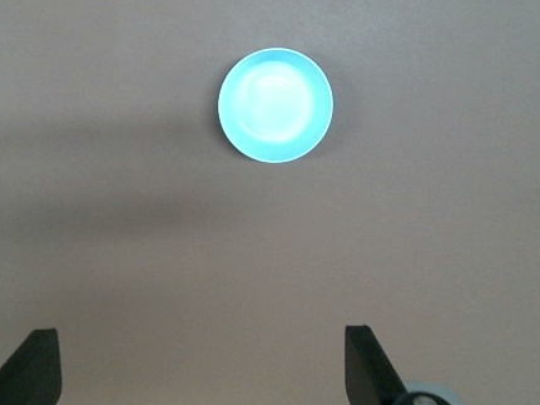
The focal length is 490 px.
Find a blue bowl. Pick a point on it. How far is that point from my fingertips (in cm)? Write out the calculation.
Where the fingertips would meet: at (203, 335), depth ≈ 16.4 cm
Blue bowl: at (275, 100), depth ≈ 54.3 cm
Ahead = object depth − fingertip depth = 54.3 − 16.4 = 37.9 cm
Right of the fingertips ≈ 5.6 cm
Down from the fingertips ≈ -12.4 cm
Distance = √(ahead² + right² + down²) = √(37.9² + 5.6² + (-12.4)²) = 40.3 cm
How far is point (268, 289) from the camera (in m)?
0.589
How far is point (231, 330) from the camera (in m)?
0.600
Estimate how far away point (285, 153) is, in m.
0.535
